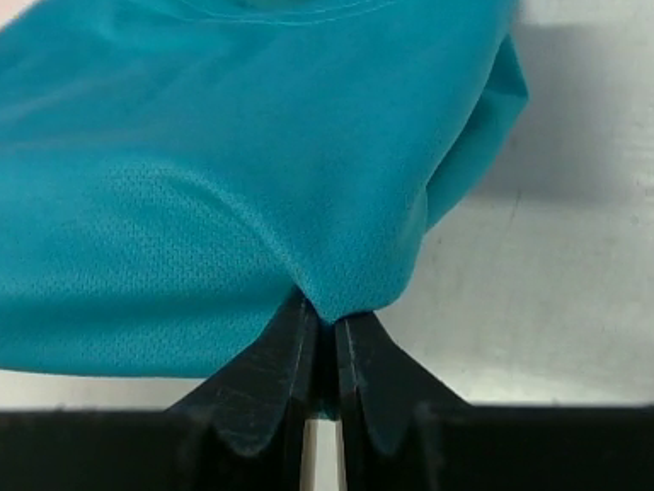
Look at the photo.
1. Find the depth of the teal t-shirt seen at (128, 191).
Roughly 16.1 centimetres.
2. Is the surface at (77, 28) less than 40 centimetres from the camera?
Yes.
3. If you measured straight from the surface at (460, 225) to the teal t-shirt seen at (128, 191) with a ruler, what would you get?
Roughly 16.8 centimetres.
4. Give me the range from the camera to the surface at (648, 113).
Roughly 24.9 centimetres.
5. Which of these is closer to the viewer: the surface at (605, 253) or the surface at (302, 278)?
The surface at (302, 278).
